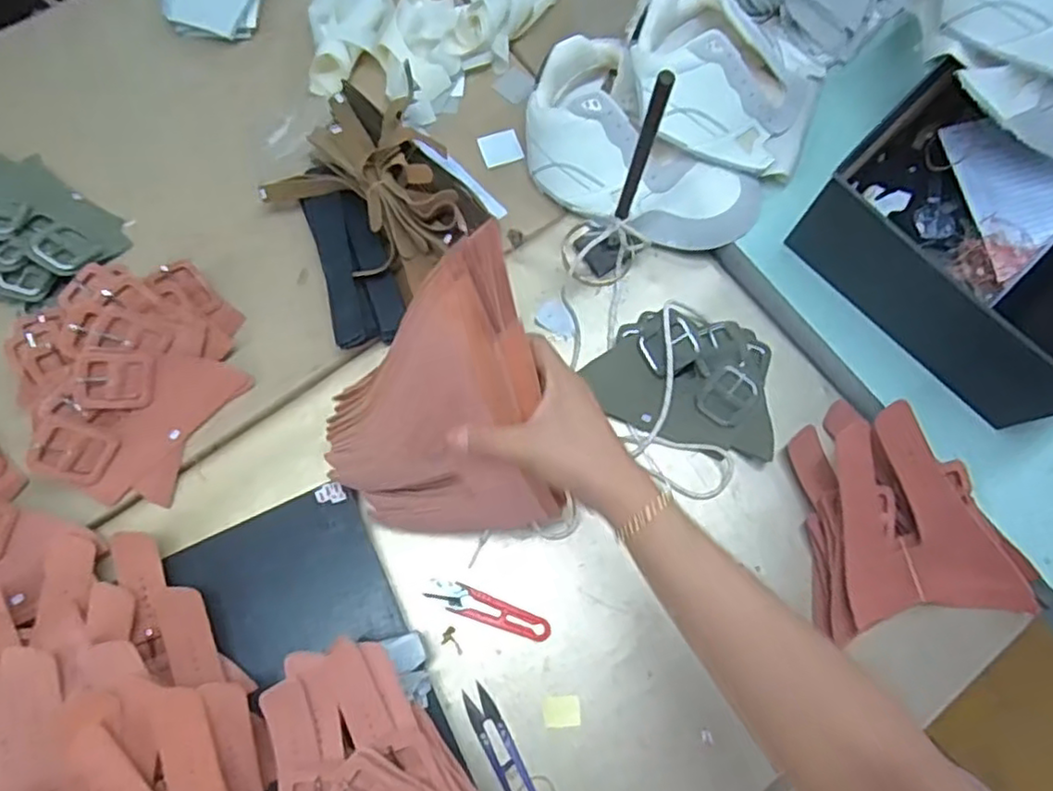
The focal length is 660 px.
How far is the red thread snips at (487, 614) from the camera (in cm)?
53.2
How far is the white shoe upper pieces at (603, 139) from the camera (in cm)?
62.6
